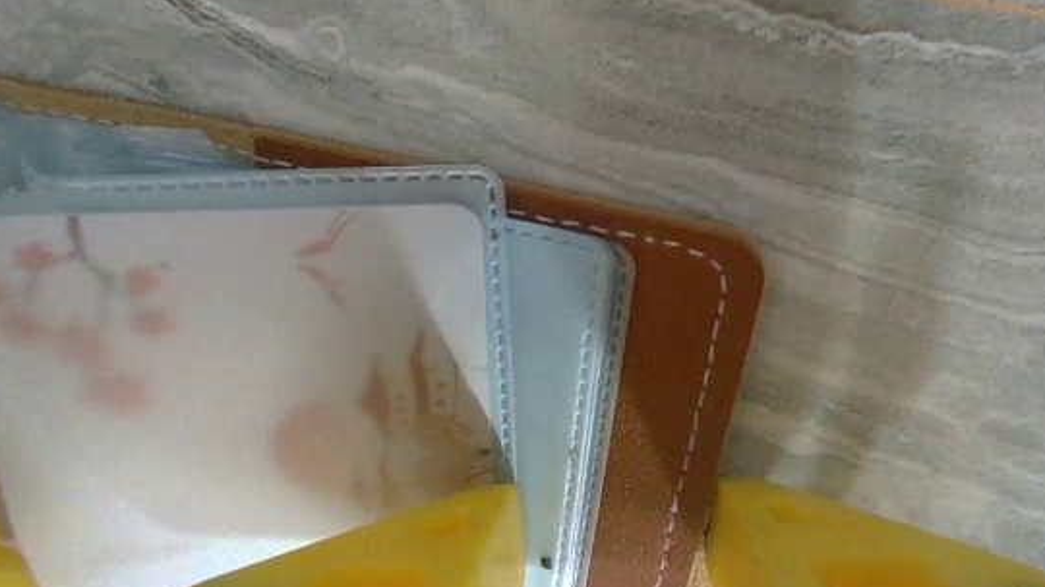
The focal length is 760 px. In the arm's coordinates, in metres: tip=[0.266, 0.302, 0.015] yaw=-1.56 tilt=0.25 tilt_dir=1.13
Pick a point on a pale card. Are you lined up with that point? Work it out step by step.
Pale card: at (223, 365)
Going straight down, the gripper lands at: (620, 516)
Gap right in the image: about -0.047 m
Gap up in the image: about 0.021 m
Image right, in the arm's axes = (cos(yaw), sin(yaw)) = (cos(-1.56), sin(-1.56)) = (0.011, -1.000)
Image up, in the arm's axes = (-sin(yaw), cos(yaw)) = (1.000, 0.011)
Move = gap right * image right + gap up * image up = -0.047 * (0.011, -1.000) + 0.021 * (1.000, 0.011) = (0.020, 0.047) m
Target = tip + move = (0.266, 0.302) + (0.020, 0.047) = (0.286, 0.349) m
Distance to move = sqrt(0.020^2 + 0.047^2) = 0.051 m
Lined up (within 0.02 m)? 0.051 >= 0.02, so no
